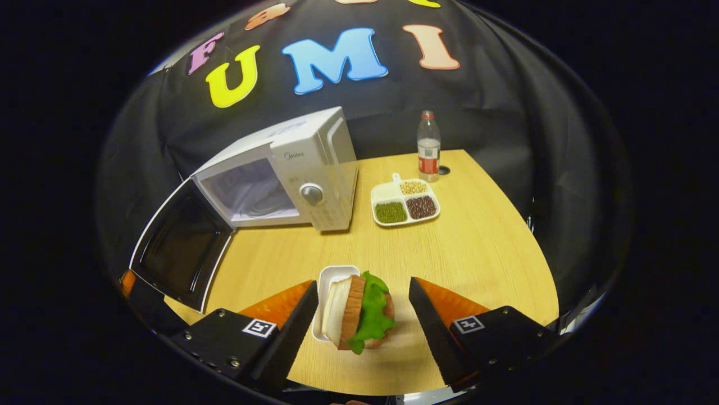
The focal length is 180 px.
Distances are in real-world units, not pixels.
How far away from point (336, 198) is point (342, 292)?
0.204 meters

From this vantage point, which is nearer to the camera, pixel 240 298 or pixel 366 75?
pixel 240 298

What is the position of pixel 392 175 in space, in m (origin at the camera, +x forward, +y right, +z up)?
(0.506, 0.093, 0.101)

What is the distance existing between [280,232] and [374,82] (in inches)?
24.39

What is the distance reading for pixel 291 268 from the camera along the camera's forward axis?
350 mm

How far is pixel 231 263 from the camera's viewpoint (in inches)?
15.36

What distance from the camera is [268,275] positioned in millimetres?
343

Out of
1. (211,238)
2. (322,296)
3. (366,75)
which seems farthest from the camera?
(366,75)

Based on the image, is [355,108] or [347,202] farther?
[355,108]

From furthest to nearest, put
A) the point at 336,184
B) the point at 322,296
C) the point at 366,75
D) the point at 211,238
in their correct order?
1. the point at 366,75
2. the point at 211,238
3. the point at 336,184
4. the point at 322,296

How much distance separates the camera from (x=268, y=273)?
34.8 centimetres

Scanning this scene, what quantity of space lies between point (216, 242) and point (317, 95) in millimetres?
641

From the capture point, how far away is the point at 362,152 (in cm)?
64.3

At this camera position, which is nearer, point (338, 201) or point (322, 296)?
point (322, 296)

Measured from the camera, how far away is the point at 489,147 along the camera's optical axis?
0.553m

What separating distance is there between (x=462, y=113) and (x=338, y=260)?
26.89 inches

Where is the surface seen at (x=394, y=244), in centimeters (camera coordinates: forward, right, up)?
(34.2, 6.6, -8.5)

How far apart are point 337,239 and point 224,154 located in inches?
14.19

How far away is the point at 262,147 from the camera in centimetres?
26.8

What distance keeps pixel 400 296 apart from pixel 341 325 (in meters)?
0.147

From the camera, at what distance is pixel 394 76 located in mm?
456

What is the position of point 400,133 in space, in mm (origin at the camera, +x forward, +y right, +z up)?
(590, 145, 297)

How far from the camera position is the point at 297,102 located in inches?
20.32
